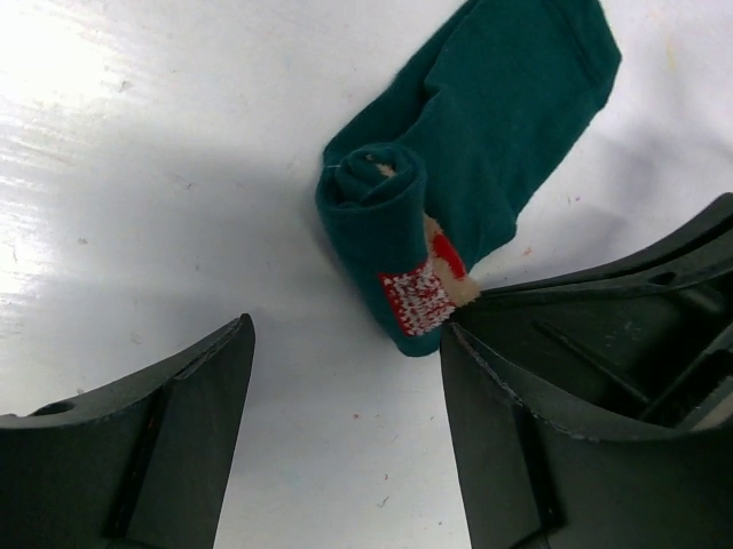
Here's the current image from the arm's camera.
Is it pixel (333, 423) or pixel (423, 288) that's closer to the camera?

Pixel (423, 288)

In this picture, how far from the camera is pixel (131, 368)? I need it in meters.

Approximately 0.153 metres

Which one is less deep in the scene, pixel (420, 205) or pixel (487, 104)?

Pixel (420, 205)

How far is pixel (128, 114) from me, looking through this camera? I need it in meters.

Approximately 0.134 metres

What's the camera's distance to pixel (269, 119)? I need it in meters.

Approximately 0.153 metres

